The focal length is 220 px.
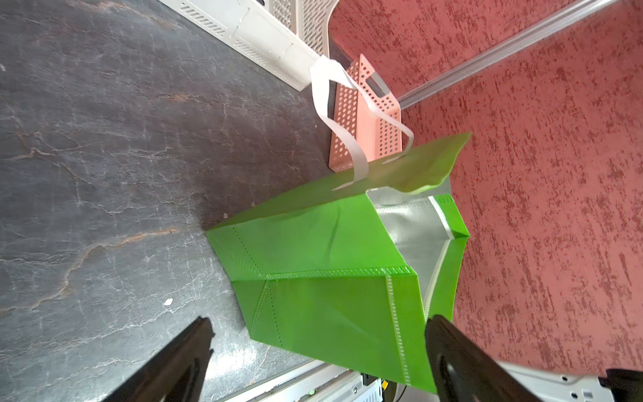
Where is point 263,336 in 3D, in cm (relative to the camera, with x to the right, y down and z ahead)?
(-6.7, 15.4, 27.2)

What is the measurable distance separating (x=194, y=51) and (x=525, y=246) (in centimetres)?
87.1

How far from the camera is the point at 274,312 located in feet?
0.821

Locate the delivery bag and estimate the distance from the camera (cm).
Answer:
(331, 250), 17.9 cm

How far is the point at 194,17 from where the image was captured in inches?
13.03

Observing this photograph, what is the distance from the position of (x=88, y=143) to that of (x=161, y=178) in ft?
0.227

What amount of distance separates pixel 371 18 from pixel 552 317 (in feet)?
2.848

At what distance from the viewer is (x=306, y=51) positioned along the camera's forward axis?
0.393 meters

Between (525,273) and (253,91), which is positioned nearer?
(253,91)

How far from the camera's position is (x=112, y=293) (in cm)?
22.4

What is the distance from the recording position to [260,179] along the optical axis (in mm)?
374

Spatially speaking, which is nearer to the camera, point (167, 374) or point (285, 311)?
point (167, 374)

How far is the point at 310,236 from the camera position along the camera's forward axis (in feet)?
0.602

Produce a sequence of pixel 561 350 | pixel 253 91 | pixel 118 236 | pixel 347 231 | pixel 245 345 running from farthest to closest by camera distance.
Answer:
pixel 561 350, pixel 253 91, pixel 245 345, pixel 118 236, pixel 347 231

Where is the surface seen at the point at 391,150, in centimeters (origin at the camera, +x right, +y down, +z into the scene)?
(20.7, -13.0, 64.3)

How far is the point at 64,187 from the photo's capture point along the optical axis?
214mm

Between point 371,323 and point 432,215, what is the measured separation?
197 mm

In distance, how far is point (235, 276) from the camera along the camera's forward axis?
0.291 metres
